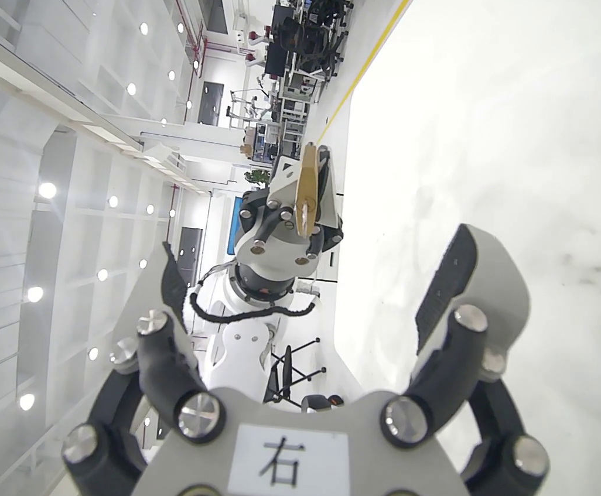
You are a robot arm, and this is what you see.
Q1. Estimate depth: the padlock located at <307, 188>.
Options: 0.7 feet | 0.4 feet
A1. 0.7 feet

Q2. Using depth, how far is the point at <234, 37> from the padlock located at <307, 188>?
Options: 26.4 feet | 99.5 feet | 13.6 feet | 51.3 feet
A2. 26.4 feet

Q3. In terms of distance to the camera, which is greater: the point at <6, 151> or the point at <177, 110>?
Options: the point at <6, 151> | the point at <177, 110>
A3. the point at <177, 110>

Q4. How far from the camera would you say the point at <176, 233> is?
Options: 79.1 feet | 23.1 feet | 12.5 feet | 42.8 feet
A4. 23.1 feet

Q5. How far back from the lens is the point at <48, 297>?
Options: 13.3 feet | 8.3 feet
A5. 13.3 feet

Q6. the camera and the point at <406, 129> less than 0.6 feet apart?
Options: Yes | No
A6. No

